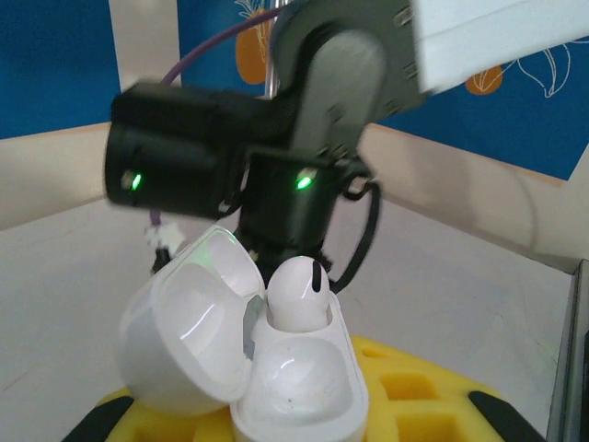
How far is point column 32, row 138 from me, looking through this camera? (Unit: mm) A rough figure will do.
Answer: 542
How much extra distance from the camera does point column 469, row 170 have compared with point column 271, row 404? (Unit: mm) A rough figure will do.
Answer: 658
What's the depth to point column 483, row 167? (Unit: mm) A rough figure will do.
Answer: 694
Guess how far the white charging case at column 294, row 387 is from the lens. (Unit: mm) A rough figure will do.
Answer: 58
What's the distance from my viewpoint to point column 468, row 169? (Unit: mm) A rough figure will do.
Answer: 713
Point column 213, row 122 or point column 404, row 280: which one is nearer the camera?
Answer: point column 213, row 122
